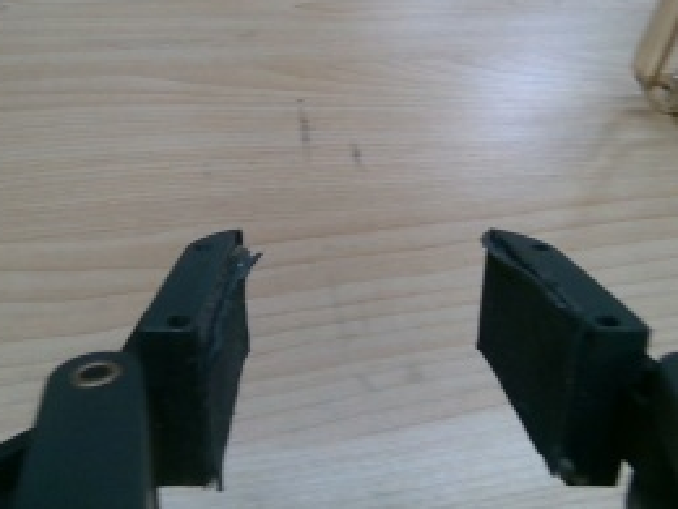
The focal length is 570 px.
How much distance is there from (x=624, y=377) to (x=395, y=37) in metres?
0.260

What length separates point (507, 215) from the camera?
23.3 cm

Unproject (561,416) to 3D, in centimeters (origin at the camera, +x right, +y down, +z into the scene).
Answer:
(3.0, 2.2, 7.9)

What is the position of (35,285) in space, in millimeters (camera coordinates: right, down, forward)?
(-107, 11, 193)

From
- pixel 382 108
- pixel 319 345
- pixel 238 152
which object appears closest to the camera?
pixel 319 345

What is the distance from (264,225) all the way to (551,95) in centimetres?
16.2

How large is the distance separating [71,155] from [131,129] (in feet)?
0.091

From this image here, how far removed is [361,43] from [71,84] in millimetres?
145

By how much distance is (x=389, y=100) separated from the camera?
10.57 inches

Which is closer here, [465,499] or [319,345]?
[465,499]

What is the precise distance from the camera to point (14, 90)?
0.250 m

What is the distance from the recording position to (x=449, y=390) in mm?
185

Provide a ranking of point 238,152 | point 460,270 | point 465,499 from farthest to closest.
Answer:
point 238,152 > point 460,270 > point 465,499

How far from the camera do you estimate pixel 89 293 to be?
19.3 cm

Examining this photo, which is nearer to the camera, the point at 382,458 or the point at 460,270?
the point at 382,458

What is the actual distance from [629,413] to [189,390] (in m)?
0.058

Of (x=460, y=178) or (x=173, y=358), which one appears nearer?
(x=173, y=358)

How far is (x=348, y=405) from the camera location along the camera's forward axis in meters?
0.179

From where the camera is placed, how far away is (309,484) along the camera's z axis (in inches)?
6.45

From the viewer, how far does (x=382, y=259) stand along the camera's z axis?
214 millimetres

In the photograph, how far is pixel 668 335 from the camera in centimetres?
20.7

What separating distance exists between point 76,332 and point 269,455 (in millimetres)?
76

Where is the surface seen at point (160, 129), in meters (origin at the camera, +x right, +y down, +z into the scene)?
(-0.079, -0.055, 0.244)
